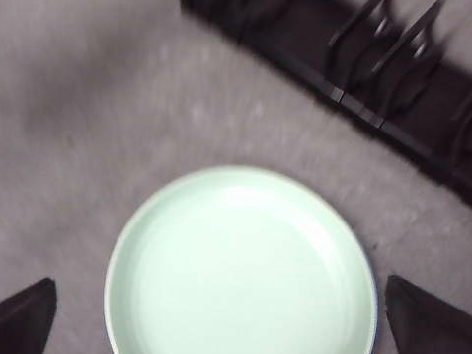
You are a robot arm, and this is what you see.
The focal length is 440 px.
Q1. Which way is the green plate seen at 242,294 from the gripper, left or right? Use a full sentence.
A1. Aligning the TCP with the green plate seen at 242,294 requires a shift to the right.

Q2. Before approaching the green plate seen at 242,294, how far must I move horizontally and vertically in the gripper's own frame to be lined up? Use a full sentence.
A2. In gripper coordinates, pointing the fingers straight at the green plate seen at 242,294 calls for a shift of 0.7 in to the right and 5.7 in down.

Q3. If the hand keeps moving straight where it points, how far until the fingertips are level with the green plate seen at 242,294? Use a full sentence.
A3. The axial distance from the jaws to the green plate seen at 242,294 is 8.0 in.

